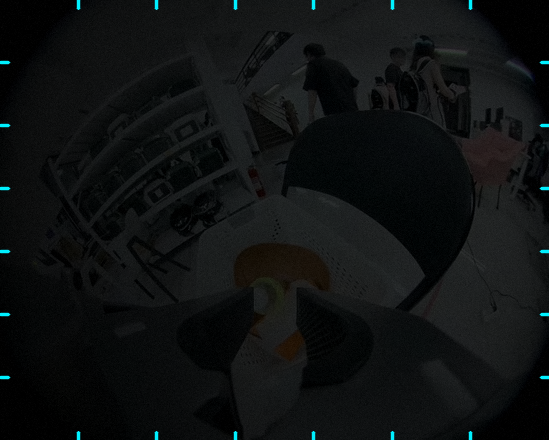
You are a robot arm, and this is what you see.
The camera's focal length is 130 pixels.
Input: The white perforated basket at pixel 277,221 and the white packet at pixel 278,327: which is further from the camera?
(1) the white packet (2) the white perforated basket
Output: 2
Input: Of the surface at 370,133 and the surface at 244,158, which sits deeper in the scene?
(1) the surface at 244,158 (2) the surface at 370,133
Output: 1
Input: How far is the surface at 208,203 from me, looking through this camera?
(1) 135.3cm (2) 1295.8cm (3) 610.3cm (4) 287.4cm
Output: 1
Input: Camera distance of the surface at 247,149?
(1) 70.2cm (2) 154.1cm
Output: 2
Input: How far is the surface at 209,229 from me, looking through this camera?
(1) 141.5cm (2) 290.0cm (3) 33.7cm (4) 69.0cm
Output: 3
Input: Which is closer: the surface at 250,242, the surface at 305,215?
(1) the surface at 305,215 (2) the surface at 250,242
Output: 1
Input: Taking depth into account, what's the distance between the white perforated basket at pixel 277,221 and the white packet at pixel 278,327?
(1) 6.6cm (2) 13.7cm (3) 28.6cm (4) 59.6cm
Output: 3
